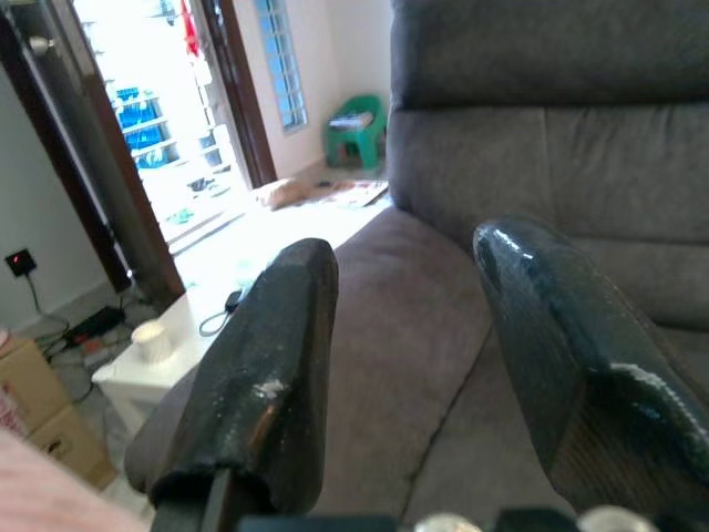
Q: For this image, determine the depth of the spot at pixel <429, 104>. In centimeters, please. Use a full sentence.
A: The camera sees the spot at pixel <429, 104> at a depth of 75.8 centimeters.
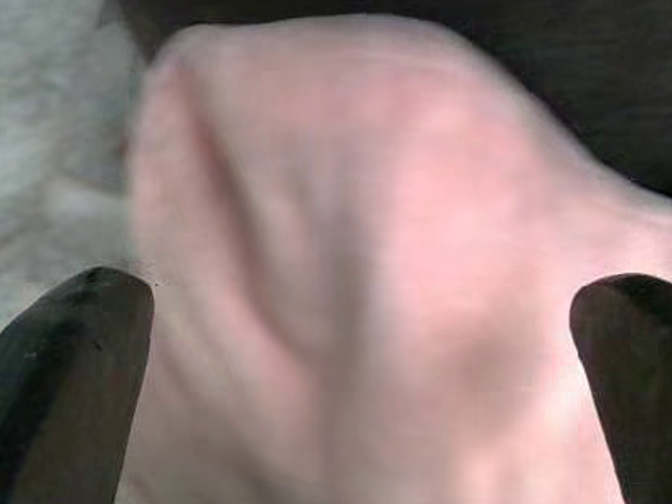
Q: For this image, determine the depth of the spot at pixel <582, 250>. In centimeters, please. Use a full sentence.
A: The camera sees the spot at pixel <582, 250> at a depth of 13.1 centimeters.
